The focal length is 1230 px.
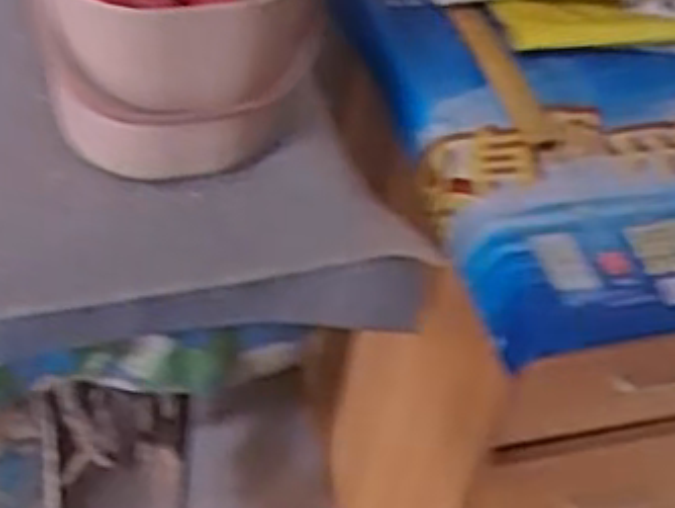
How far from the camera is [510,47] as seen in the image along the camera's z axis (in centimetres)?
108.5

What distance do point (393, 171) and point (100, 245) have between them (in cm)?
28.1

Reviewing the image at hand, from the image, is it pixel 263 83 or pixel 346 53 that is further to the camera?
pixel 346 53

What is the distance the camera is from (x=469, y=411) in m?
1.187

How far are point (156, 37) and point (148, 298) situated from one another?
0.629 feet

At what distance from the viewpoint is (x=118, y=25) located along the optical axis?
79.5 cm

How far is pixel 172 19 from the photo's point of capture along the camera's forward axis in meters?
0.791

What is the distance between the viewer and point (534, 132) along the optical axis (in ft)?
3.377

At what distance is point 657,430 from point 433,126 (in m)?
0.378

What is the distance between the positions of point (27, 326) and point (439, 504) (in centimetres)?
54.6

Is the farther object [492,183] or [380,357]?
[380,357]

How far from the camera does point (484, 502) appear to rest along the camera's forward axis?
3.982 ft

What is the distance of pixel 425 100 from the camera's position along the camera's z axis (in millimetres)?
1062

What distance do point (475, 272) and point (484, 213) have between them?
0.177ft

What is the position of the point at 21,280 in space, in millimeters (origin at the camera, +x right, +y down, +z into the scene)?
(-219, 19, 845)

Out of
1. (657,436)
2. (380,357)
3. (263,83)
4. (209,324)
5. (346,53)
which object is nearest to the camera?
(263,83)

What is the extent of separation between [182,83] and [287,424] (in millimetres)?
866

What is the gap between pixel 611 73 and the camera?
109.6 centimetres

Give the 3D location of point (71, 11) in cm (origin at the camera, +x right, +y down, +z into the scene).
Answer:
(-17.4, -15.9, 79.0)

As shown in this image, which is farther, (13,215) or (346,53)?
(346,53)

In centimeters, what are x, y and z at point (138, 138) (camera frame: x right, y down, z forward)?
(-14.0, -8.1, 85.6)

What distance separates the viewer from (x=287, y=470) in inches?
62.25

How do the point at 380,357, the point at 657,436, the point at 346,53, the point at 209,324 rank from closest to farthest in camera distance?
the point at 209,324
the point at 346,53
the point at 657,436
the point at 380,357
